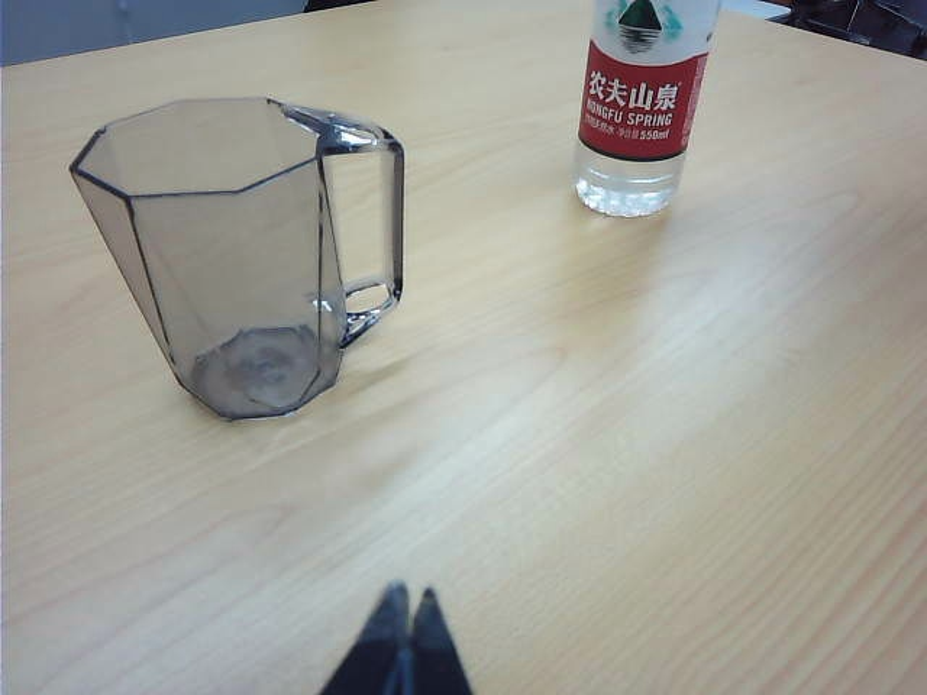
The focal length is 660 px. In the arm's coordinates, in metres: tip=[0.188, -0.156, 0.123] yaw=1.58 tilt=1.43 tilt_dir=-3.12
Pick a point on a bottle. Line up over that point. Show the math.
Bottle: at (648, 44)
Going straight down, the gripper lands: below the picture
Offset right in the picture: about 0.091 m
Offset up in the picture: about 0.303 m
Picture right, in the arm's axes = (cos(yaw), sin(yaw)) = (cos(1.58), sin(1.58)) = (-0.009, 1.000)
Picture up, in the arm's axes = (-sin(yaw), cos(yaw)) = (-1.000, -0.009)
Move = offset right * picture right + offset up * picture up = 0.091 * (-0.009, 1.000) + 0.303 * (-1.000, -0.009) = (-0.304, 0.088) m
Goal = tip + move = (0.188, -0.156) + (-0.304, 0.088) = (-0.116, -0.068) m
Length of the move = sqrt((-0.304)^2 + 0.088^2) = 0.316 m
Lined up before the move (within 0.02 m)? 0.316 >= 0.02, so no
